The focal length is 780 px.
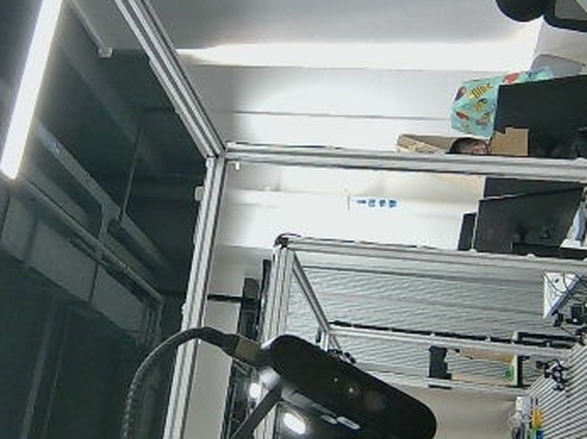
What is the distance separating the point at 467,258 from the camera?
2.068 meters

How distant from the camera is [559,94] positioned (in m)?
2.134

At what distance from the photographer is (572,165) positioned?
4.617 feet

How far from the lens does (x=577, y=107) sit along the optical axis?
2160 millimetres

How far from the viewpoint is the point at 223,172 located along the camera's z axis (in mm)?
1495

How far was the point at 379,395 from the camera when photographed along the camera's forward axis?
1.229ft

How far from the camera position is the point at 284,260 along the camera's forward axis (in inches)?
80.90
